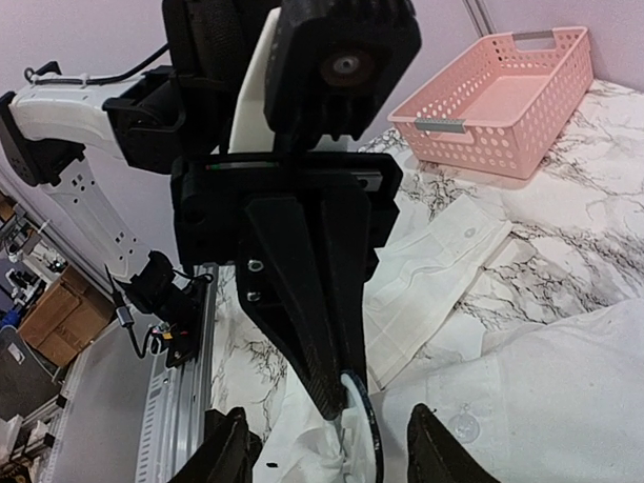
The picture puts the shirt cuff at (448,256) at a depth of 35 cm.
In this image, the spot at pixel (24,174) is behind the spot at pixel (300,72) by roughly 23 cm.
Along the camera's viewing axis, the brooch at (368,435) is 9 cm out.
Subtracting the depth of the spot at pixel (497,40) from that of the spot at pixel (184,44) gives -34 cm.
